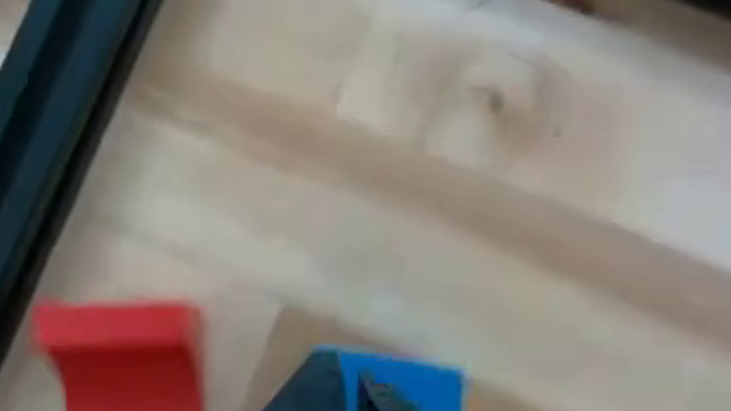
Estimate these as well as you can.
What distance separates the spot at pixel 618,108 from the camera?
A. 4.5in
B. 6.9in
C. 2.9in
B.

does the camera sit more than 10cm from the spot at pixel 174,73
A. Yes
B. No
A.

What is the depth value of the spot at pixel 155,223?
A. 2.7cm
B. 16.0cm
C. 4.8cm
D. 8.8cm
B.

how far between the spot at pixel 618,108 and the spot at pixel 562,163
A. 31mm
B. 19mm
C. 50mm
B.

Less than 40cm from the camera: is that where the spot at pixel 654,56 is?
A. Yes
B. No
A.

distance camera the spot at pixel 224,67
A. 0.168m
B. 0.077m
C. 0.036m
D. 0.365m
A.

